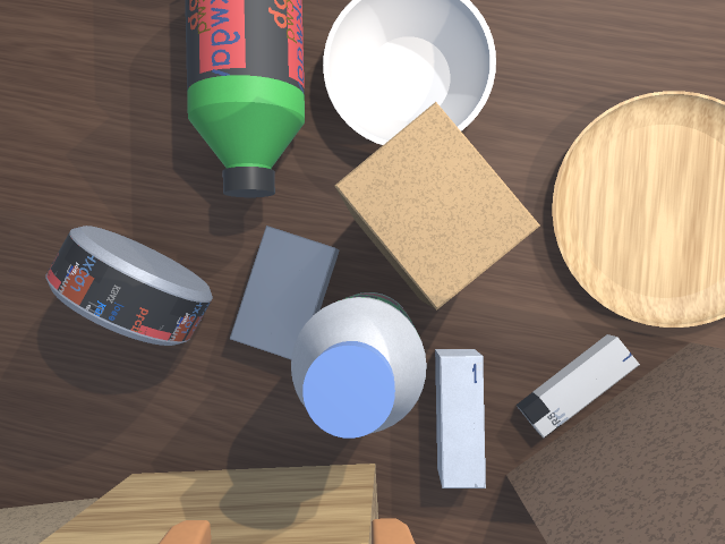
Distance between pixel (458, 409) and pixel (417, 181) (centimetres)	15.0
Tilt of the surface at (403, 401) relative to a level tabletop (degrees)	66
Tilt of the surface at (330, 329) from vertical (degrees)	24
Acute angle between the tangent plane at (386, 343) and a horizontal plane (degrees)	66
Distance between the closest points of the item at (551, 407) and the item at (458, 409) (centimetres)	2.5
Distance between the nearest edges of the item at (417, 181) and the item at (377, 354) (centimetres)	1.2
